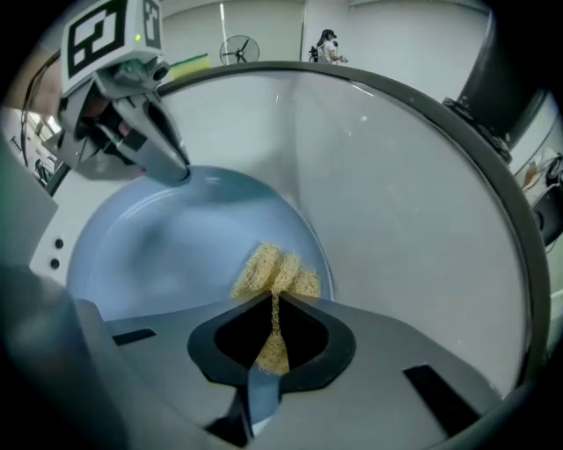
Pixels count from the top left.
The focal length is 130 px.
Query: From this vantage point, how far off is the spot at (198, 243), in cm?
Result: roughly 12.7 centimetres
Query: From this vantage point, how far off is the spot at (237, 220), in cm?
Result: roughly 13.4 centimetres
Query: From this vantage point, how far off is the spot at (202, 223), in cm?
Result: roughly 13.0 centimetres
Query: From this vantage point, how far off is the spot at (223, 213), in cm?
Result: roughly 13.3 centimetres
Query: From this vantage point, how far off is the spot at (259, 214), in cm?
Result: roughly 13.6 centimetres
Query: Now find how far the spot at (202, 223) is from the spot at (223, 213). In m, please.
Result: roughly 0.026 metres
